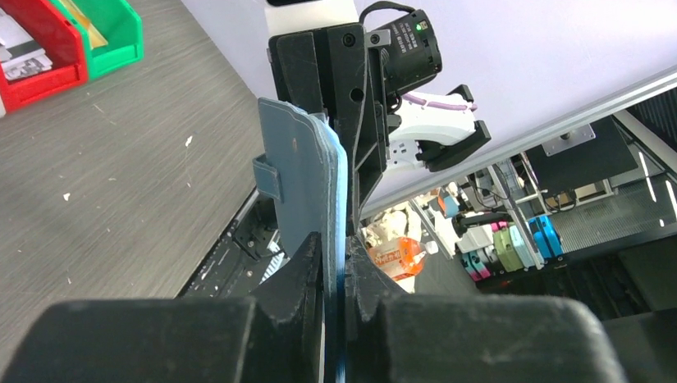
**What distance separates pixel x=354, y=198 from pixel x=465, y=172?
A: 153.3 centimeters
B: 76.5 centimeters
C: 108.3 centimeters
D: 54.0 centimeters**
B

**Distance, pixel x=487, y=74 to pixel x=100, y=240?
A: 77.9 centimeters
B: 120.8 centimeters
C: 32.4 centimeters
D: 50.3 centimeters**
A

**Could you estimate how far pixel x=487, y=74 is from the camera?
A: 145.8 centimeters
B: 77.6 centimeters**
B

